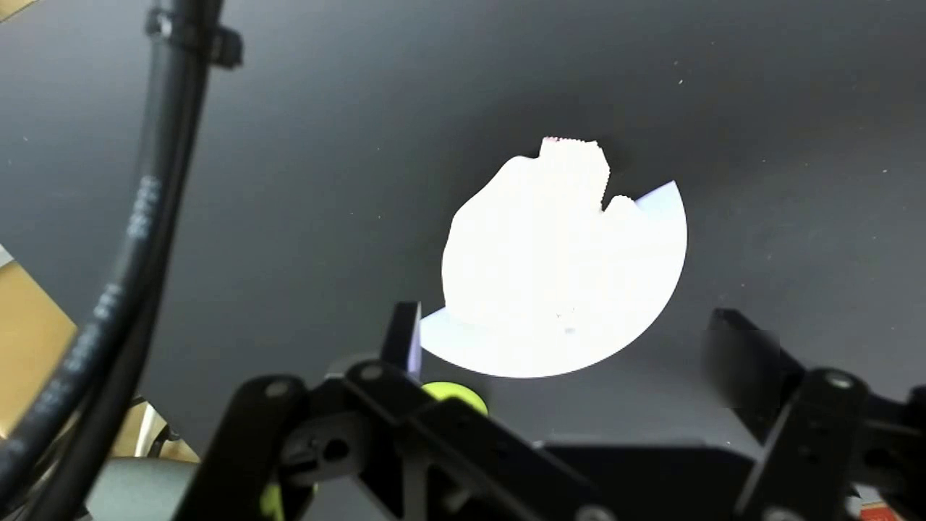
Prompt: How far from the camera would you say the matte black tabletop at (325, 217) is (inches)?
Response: Roughly 17.1 inches from the viewpoint.

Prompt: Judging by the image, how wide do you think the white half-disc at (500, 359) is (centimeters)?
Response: My estimate is 19.0 centimeters.

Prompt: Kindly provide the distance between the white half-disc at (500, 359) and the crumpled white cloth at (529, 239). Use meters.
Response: roughly 0.129 meters

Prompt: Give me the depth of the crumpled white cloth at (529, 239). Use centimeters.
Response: Looks like 42.4 centimeters.

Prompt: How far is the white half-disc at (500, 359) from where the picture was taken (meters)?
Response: 0.493 meters, roughly.

